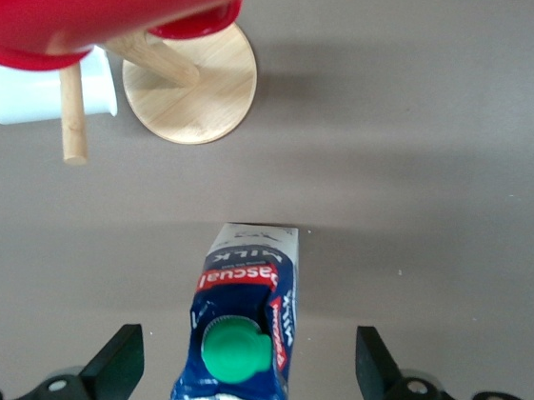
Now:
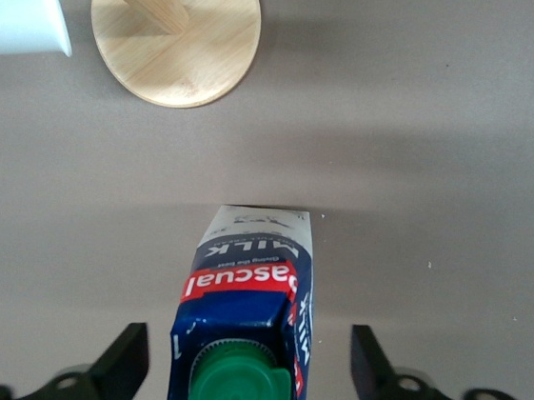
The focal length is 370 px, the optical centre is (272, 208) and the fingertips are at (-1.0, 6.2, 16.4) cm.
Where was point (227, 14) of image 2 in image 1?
[229, 71]
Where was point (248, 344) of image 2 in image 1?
[242, 319]
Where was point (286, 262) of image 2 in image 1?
[270, 264]
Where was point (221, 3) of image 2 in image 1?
[225, 63]
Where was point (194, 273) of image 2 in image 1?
[205, 273]
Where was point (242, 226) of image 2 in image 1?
[240, 239]
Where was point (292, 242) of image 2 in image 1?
[278, 251]
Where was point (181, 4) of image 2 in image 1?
[193, 64]
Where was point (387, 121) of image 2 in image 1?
[361, 153]
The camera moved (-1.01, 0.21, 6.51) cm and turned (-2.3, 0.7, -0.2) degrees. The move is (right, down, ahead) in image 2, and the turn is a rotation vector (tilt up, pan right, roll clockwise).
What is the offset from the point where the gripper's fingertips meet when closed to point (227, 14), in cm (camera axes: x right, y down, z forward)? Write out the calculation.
Same point in image 1: (229, 71)
Lens distortion: small
With the camera's turn undone = (229, 71) rotated by (2.3, -0.7, 0.2) degrees = (224, 53)
Disparity in y = 53 - 14 = 39 px
Pixels from centre = 53 - 208 = -155 px
Depth = (focal length · move down - pixels from centre · move ahead) / disparity = (370 · 0.21 - (-155) · 6.51) / 39 = (77.7 - (-1009.05)) / 39 = 1086.75 / 39 = 27.9 cm
Right of the camera ≈ -3.5 cm
Down from the camera ≈ -14.8 cm
Offset = (right, down, depth) - fingertips = (-3.5, -14.8, 27.9) - (-1.0, 6.2, 16.4) = (-2.5, -21.0, 11.5) cm
Is that point where the fingertips would close? no
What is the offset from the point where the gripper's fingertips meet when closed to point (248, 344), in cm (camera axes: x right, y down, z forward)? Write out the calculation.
Same point in image 1: (242, 319)
Lens distortion: small
With the camera's turn undone = (242, 319) rotated by (2.3, -0.7, 0.2) degrees = (237, 303)
Disparity in y = 303 - 344 = -41 px
Pixels from centre = 303 - 208 = 95 px
Depth = (focal length · move down - pixels from centre · move ahead) / disparity = (370 · 0.21 - 95 · 6.51) / (-41) = (77.7 - 618.45) / (-41) = -540.75 / (-41) = 13.2 cm
Right of the camera = (x - centre x) · depth / focal length = (248 - 272) · 13.2 / 370 = -0.9 cm
Down from the camera = (y - centre y) · depth / focal length = (344 - 208) · 13.2 / 370 = 4.9 cm
Offset = (right, down, depth) - fingertips = (-0.9, 4.9, 13.2) - (-1.0, 6.2, 16.4) = (0.1, -1.3, -3.2) cm
Is that point where the fingertips would close? maybe
